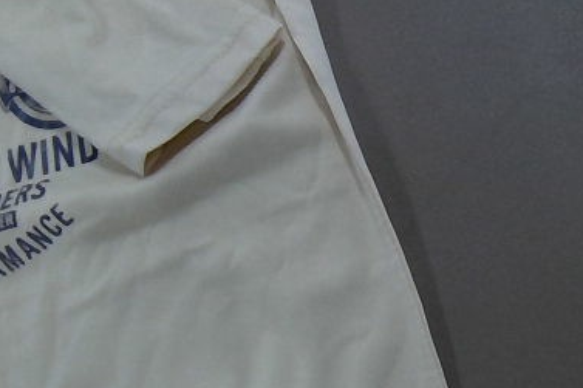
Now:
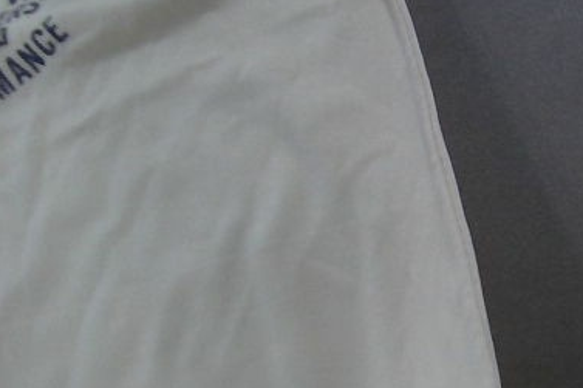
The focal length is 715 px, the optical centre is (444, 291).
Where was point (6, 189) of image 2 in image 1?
[22, 356]
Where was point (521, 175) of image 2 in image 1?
[474, 359]
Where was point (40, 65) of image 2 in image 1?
[48, 244]
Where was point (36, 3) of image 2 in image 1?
[41, 187]
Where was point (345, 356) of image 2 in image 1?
out of view
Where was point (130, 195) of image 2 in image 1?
[137, 366]
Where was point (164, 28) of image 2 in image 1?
[162, 214]
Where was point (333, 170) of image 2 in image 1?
[315, 350]
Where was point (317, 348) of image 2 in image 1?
out of view
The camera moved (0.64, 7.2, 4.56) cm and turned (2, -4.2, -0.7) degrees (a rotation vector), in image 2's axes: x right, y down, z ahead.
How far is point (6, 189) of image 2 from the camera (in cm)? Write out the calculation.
Match in image 1: (22, 356)
Lens distortion: small
Without the rotation = (22, 356) rotated by (-2, 4.2, 0.7) degrees = (88, 374)
Parallax in y = 374 - 189 = 185 px
Pixels from centre = 374 - 291 = 83 px
Depth = (focal length · move down - pixels from centre · move ahead) / parallax = (715 · 7.2 - 83 · 4.56) / 185 = (5148 - 378.48) / 185 = 4769.52 / 185 = 25.8 cm
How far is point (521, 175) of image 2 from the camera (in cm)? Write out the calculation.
Match in image 1: (474, 359)
Lens distortion: small
Without the rotation = (474, 359) rotated by (-2, 4.2, 0.7) degrees = (526, 385)
Parallax in y = 385 - 175 = 210 px
Pixels from centre = 385 - 291 = 94 px
Depth = (focal length · move down - pixels from centre · move ahead) / parallax = (715 · 7.2 - 94 · 4.56) / 210 = (5148 - 428.64) / 210 = 4719.36 / 210 = 22.5 cm
